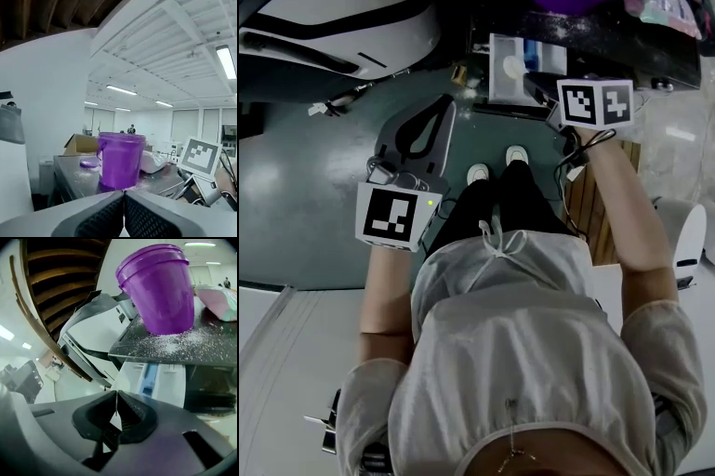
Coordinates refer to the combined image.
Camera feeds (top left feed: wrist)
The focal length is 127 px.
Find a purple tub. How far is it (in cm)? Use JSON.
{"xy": [120, 159], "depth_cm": 36.7}
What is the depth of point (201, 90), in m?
3.806
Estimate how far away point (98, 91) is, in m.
4.340
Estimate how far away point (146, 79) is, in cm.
369.4
